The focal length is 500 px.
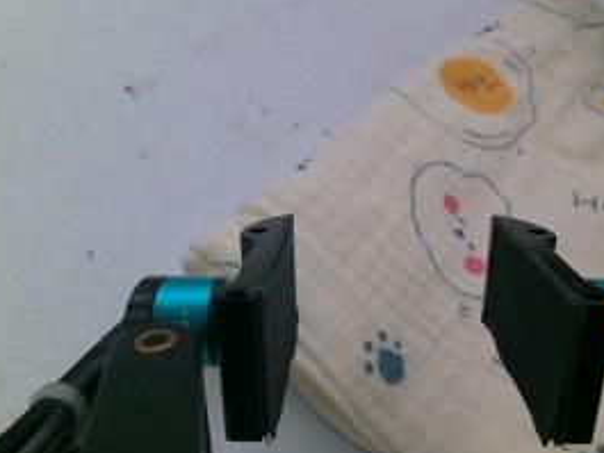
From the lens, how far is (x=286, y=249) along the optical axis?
0.297ft

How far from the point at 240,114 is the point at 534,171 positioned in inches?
5.13

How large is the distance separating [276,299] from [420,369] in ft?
0.273

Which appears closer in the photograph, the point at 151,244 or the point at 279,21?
the point at 151,244

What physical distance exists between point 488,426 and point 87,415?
4.50 inches

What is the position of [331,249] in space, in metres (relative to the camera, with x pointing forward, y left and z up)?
(0.162, -0.010, -0.007)

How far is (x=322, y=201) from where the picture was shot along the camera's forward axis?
6.74 inches

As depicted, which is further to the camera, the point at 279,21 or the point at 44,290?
the point at 279,21

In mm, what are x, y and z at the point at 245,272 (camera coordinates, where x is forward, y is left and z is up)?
(81, 9, -7)

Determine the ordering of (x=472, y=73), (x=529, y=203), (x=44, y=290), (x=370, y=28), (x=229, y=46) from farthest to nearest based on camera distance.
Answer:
(x=370, y=28)
(x=229, y=46)
(x=472, y=73)
(x=529, y=203)
(x=44, y=290)

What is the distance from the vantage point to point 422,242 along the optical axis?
0.566ft

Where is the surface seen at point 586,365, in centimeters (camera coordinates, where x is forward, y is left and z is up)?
(6.8, -4.1, -2.0)

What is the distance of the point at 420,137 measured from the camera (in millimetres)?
197

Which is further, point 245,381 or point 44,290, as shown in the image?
point 44,290

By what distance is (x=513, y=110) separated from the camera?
221 millimetres

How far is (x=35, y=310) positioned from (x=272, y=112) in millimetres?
121

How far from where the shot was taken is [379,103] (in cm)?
20.4

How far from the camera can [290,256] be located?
0.307 ft

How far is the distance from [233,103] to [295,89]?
0.099 ft

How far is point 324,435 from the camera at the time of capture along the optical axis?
13.5 cm

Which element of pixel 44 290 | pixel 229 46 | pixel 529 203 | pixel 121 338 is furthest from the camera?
pixel 229 46

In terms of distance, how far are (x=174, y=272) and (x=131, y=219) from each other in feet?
0.092

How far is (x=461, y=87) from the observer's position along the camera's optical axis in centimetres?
21.8
